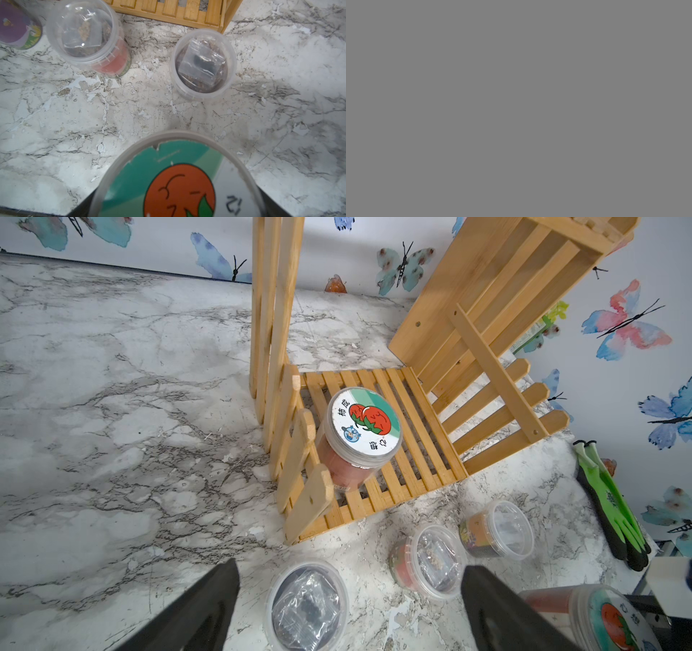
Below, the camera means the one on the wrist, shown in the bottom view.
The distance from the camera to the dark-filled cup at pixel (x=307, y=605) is twenty centimetres.
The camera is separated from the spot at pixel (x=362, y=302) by fifty-three centimetres.
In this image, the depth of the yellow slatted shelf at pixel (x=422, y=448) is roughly thirty-nine centimetres.
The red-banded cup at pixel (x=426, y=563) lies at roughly twenty-five centimetres from the camera.
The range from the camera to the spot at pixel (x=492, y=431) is thirty-four centimetres.
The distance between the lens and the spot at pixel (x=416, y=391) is forty-three centimetres.
